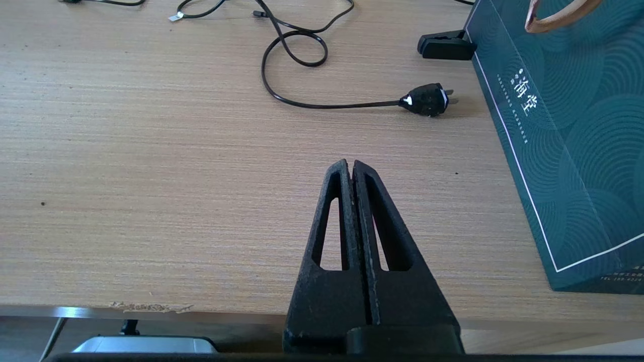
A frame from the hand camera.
Give me the width of the plug located at (425, 101), please. ~3.4 cm
If I'm looking through this camera, how far away is the plug located at (425, 101)? ~33.2 cm
